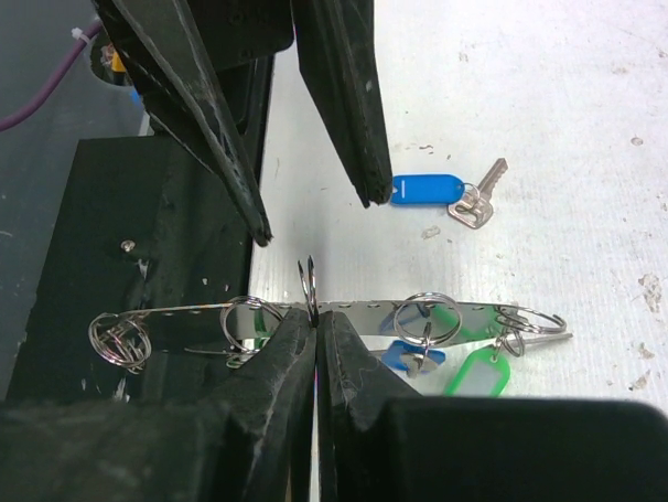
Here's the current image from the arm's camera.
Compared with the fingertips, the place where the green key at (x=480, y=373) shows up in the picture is lower.
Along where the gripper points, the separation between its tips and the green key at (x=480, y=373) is 3.6 centimeters.
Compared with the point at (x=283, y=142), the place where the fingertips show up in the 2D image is lower.
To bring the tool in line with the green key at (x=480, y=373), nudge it right.
